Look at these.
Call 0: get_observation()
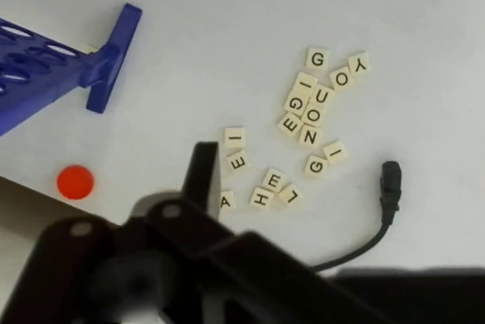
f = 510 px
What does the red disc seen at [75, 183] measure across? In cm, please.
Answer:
3.5 centimetres
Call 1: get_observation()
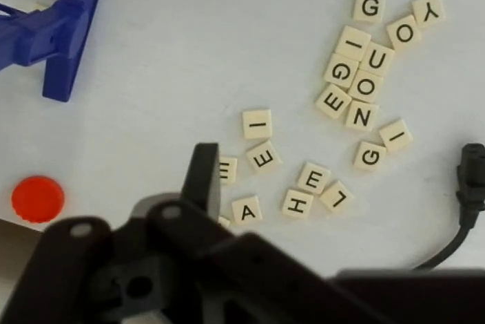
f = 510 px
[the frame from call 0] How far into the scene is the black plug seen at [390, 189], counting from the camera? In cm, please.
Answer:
46.8 centimetres
